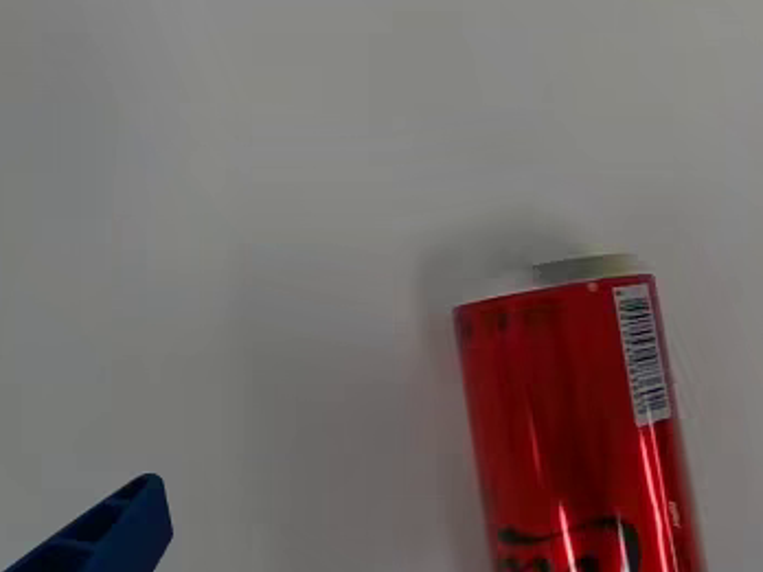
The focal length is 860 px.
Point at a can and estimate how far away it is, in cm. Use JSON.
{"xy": [588, 485], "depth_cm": 19.5}
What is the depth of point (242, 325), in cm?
23.0
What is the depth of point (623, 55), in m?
0.269
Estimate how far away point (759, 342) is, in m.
0.260
